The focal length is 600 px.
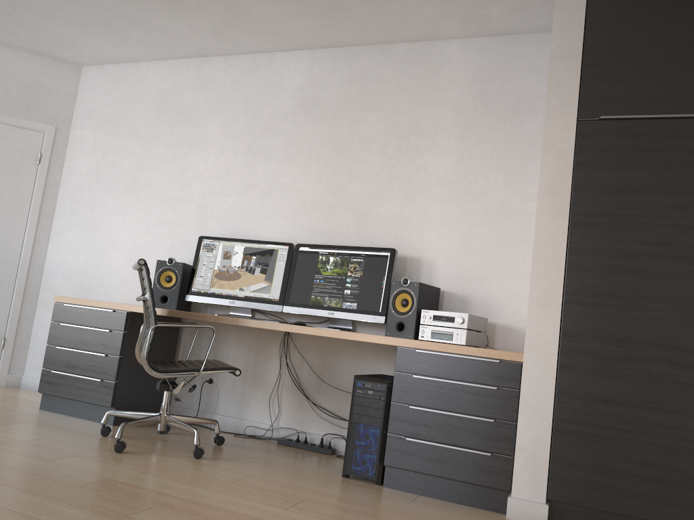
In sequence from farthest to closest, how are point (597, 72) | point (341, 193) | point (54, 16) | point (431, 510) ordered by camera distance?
point (54, 16) > point (341, 193) > point (597, 72) > point (431, 510)

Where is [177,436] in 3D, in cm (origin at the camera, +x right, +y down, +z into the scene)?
(-103, 107, 363)

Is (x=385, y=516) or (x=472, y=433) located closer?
(x=385, y=516)

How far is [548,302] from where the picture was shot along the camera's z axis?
9.28ft

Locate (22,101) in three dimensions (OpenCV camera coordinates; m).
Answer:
(-2.65, -1.29, 4.90)

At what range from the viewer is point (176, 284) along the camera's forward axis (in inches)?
159

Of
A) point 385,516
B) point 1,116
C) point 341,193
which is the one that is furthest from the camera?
point 1,116

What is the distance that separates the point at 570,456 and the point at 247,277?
2.24 m

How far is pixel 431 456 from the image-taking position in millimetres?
2917

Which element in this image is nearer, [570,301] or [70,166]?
[570,301]

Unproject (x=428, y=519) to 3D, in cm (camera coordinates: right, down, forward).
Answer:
(35, 110, 255)

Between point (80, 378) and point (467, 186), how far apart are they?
270 cm

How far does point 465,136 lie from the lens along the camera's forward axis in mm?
3742

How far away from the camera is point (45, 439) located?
313 cm

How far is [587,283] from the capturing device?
278 centimetres

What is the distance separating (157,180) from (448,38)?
2367 mm

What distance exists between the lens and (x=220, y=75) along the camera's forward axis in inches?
178

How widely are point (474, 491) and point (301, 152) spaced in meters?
2.44

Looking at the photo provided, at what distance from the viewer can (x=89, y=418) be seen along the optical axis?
3.77 metres

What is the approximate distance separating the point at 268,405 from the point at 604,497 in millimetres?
2106

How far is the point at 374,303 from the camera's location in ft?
11.8

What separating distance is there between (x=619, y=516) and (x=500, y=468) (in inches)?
20.9
